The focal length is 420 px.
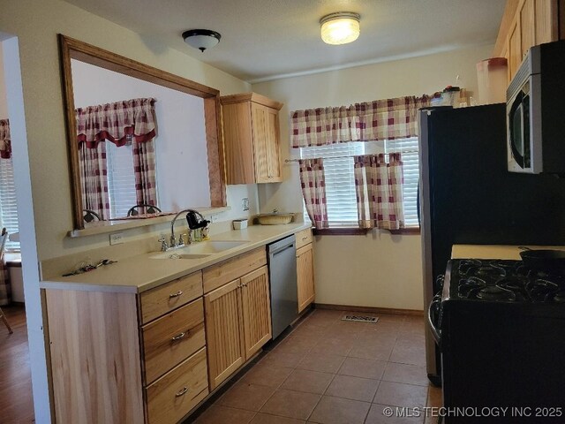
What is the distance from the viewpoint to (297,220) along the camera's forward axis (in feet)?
14.1

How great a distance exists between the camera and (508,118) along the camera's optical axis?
1.65 metres

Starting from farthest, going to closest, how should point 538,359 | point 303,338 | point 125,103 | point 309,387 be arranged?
point 125,103
point 303,338
point 309,387
point 538,359

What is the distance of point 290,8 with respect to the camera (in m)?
2.55

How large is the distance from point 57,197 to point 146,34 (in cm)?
131

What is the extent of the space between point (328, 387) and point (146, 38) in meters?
2.60

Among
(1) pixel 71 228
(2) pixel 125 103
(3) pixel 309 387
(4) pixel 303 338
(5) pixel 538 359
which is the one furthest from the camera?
(2) pixel 125 103

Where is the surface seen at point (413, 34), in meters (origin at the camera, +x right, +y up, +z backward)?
(0.98, 1.32, -3.17)

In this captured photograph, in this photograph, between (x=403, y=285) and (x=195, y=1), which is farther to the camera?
(x=403, y=285)

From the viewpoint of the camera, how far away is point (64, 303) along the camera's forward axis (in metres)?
2.09

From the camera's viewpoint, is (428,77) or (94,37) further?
(428,77)

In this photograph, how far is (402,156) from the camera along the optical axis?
150 inches

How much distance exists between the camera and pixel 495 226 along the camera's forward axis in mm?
2375

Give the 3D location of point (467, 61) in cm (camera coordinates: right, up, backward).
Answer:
(156, 127, -358)

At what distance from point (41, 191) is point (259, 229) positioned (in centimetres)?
205

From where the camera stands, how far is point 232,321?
8.98 feet

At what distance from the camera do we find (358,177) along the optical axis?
3.91 m

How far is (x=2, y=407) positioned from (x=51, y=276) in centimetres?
107

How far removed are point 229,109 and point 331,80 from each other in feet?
3.38

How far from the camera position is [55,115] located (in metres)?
2.23

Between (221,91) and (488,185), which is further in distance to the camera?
(221,91)

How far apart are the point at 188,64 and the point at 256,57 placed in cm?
57

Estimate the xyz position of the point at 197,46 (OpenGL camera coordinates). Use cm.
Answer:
(-59, 115, -294)
